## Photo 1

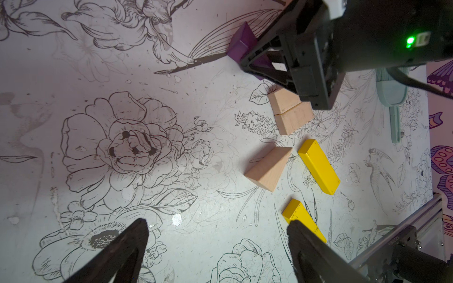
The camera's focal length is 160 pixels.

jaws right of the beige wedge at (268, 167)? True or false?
False

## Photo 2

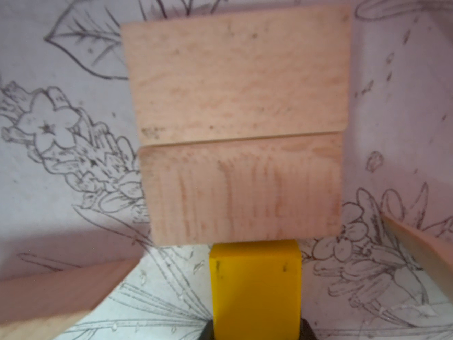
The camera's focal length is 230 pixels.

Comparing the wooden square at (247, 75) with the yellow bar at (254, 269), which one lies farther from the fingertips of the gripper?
wooden square

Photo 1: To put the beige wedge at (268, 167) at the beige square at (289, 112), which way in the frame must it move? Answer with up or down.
up

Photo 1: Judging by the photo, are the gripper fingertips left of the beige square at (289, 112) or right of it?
left

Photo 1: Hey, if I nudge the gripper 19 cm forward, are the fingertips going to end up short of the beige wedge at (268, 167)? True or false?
False

